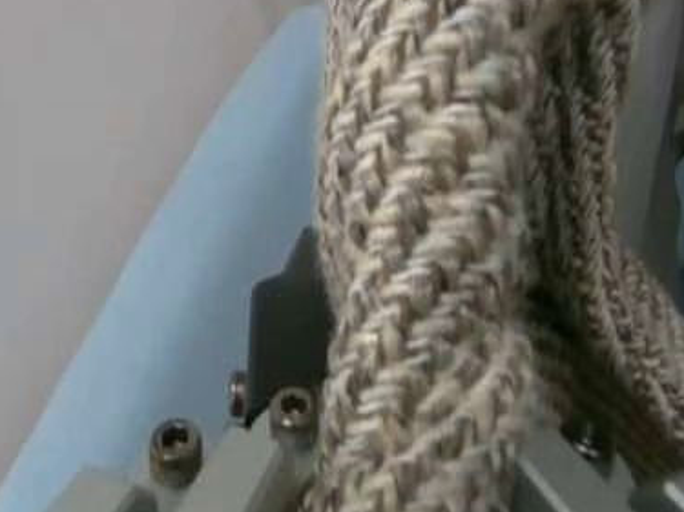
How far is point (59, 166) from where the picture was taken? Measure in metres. 0.543m
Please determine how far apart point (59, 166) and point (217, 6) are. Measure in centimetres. 28.1cm
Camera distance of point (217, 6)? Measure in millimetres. 733mm
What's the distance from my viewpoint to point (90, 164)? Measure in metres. 0.572m
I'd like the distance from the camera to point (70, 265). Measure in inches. 21.5in
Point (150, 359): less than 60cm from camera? Yes
